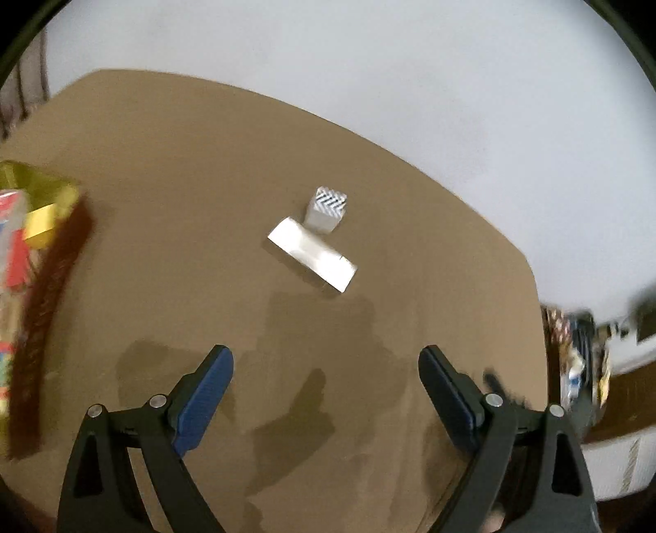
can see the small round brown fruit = 0
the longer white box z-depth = 22.5 cm
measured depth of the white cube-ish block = 24.4 cm
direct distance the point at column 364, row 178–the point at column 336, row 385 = 26.4 cm
